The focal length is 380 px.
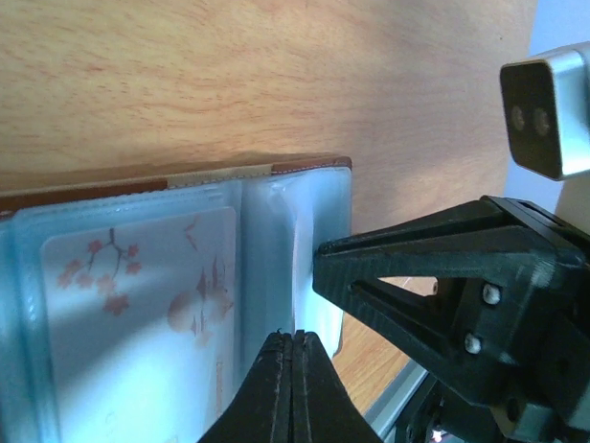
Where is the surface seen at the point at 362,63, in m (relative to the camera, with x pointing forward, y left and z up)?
(0.177, -0.032, 0.074)

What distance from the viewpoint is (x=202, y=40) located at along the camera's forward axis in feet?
0.348

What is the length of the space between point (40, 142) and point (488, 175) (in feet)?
1.545

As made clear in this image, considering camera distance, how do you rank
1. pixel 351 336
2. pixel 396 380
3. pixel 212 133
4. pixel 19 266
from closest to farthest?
pixel 19 266 < pixel 212 133 < pixel 351 336 < pixel 396 380

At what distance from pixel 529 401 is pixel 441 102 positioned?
21.1 centimetres

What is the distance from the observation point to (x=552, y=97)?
4.76 inches

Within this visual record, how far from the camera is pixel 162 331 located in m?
0.100

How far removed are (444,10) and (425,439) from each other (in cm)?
37.4

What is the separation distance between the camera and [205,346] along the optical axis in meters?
0.114

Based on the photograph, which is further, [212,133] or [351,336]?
[351,336]

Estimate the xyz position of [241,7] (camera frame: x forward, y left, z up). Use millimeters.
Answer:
(115, 16, 66)

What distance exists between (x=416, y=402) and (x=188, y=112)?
1.097 ft

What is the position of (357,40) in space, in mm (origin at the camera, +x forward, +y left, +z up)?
(170, -29, 82)

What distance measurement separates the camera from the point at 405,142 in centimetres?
23.3

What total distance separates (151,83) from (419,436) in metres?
0.378

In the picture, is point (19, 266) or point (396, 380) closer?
point (19, 266)

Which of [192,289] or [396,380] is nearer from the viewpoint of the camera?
[192,289]

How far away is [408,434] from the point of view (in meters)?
0.326

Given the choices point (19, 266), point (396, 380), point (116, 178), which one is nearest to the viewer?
point (19, 266)

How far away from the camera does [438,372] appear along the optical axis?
14.2 centimetres

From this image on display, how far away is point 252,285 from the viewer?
0.429ft

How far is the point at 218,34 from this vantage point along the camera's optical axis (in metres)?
0.110

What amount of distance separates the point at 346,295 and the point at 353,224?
58 millimetres
